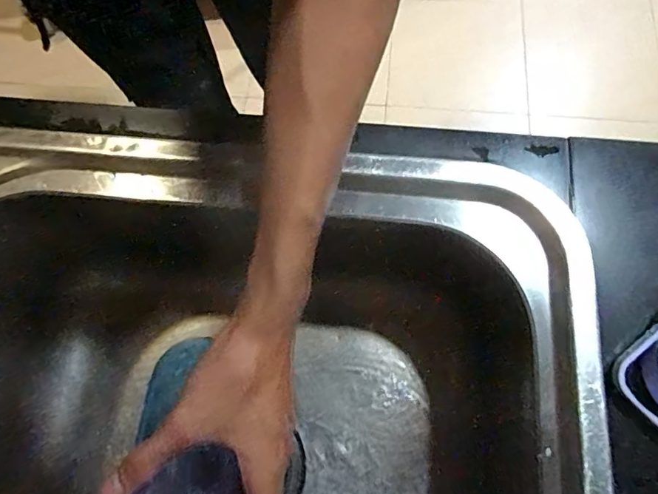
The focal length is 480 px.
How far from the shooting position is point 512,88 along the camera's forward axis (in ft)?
4.60

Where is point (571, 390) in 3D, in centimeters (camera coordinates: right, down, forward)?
(15.9, 9.3, 31.3)

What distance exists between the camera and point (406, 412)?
49.8cm

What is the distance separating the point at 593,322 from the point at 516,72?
51.45 inches

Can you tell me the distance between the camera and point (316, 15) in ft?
0.85

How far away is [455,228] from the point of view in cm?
36.4

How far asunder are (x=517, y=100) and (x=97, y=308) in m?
1.30

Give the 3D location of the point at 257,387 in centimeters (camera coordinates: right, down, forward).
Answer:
(-4.2, 8.4, 30.9)

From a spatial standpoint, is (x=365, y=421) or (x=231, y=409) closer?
(x=231, y=409)

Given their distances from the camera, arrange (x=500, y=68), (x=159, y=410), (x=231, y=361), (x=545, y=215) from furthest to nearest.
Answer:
(x=500, y=68) → (x=159, y=410) → (x=545, y=215) → (x=231, y=361)

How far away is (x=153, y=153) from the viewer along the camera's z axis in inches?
15.47

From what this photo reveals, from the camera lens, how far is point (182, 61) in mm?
644

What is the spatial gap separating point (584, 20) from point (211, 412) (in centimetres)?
191.3

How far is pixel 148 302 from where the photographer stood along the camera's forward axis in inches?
21.28

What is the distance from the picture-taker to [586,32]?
1618mm

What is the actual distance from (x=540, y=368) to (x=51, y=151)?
40.3 centimetres

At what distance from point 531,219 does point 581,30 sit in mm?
1703

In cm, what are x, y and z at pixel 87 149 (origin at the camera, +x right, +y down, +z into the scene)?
(-19.4, -8.1, 39.9)

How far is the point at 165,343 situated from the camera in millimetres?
534

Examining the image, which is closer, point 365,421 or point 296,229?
point 296,229

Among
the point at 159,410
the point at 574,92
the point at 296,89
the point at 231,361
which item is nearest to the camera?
the point at 296,89

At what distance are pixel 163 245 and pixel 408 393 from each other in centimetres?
30.6

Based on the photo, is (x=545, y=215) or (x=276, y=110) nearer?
(x=276, y=110)
